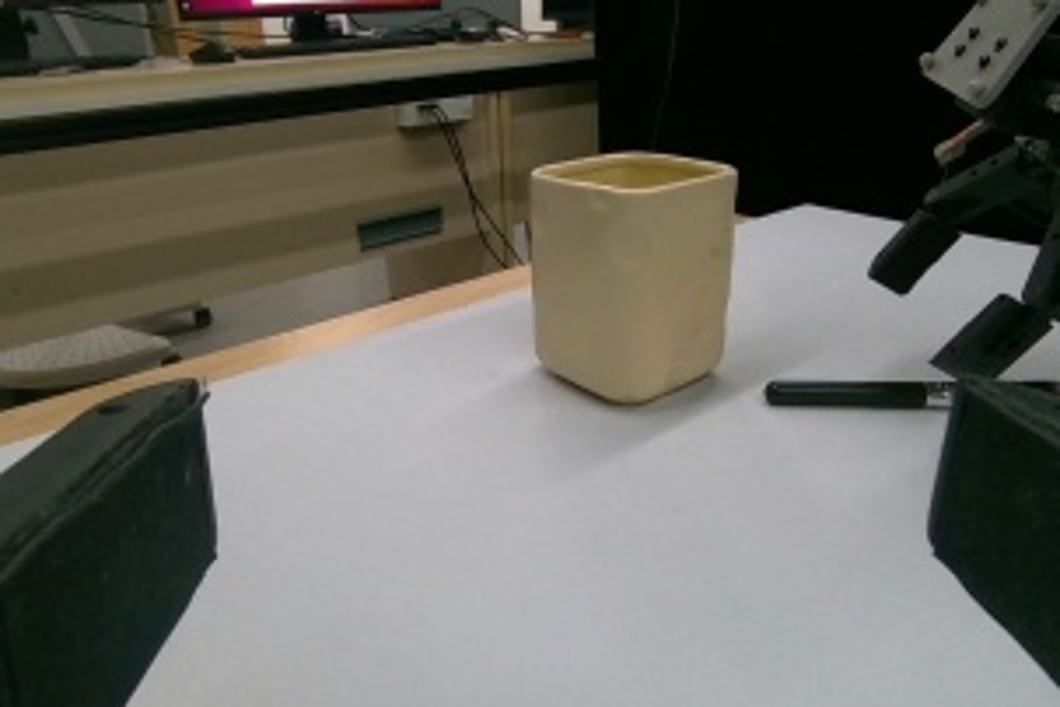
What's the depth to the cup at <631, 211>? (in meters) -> 0.333 m
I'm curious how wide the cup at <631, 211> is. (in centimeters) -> 9.7 cm
